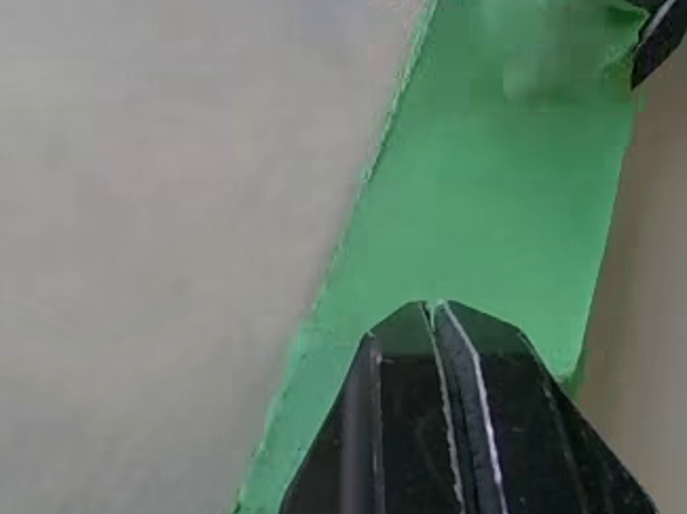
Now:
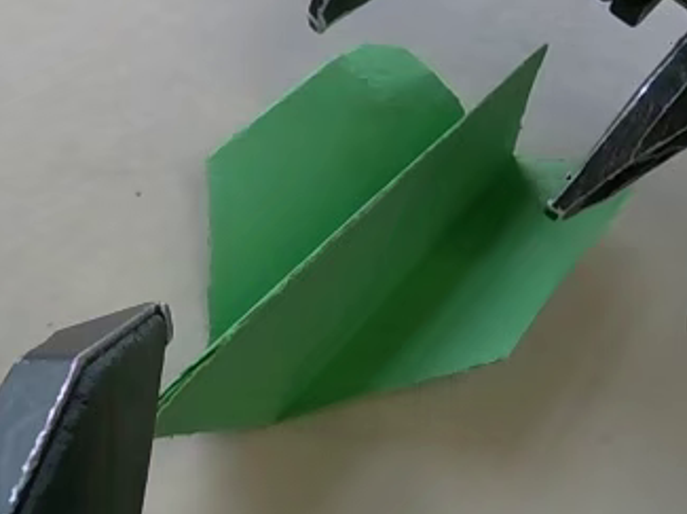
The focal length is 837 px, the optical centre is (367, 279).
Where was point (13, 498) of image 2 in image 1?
on the gripper
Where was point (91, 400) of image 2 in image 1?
on the gripper
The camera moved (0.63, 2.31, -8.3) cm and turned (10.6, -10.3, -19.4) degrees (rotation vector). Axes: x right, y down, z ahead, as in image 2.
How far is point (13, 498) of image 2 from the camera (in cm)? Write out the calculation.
Match in image 1: it moves with the camera, so can't triangulate
Depth by eye ~ 6.2 cm
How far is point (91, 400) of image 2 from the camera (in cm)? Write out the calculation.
Match in image 1: it moves with the camera, so can't triangulate
Depth by eye ~ 7.4 cm
